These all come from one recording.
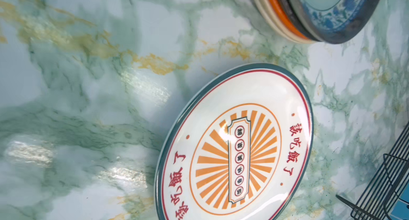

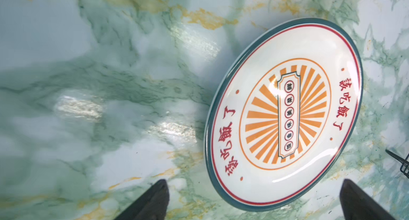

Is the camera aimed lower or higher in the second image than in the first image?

lower

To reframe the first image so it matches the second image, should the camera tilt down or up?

down

